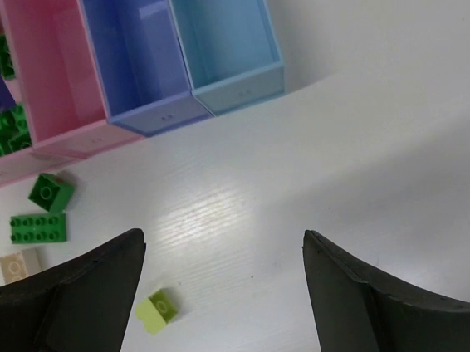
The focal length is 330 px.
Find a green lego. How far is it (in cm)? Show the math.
Location: (31, 228)
Edge pixels: (38, 214), (39, 242)
Span in pixels = √((39 - 38)² + (242 - 214)²) = 28 px
Physical span ≈ 3.1 cm
Distance from the camera = focal length · physical span / span in pixels = 330 · 3.1 / 28 = 36.5 cm
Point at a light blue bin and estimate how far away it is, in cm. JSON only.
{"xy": [232, 53], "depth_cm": 31.9}
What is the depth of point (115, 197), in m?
0.345
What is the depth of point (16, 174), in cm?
34.5
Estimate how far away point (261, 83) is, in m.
0.267
